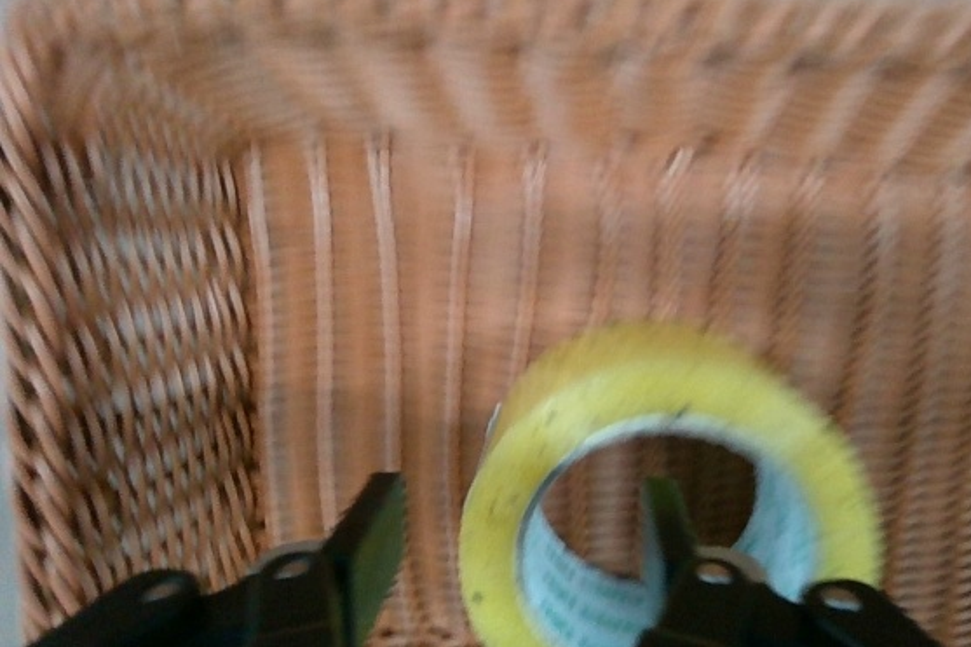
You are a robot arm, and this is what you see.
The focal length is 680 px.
The end-effector-frame vertical offset from the gripper line to the tape comes out to 0.040 m down.
Getting the TCP in line with the brown wicker basket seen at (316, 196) takes 0.068 m left and 0.083 m up.
The gripper's remaining advance to be level with the tape is 0.027 m.
Relative to the camera, the brown wicker basket sits at a depth of 0.213 m.
The TCP must translate sideways to align with the tape, by 0.009 m right.
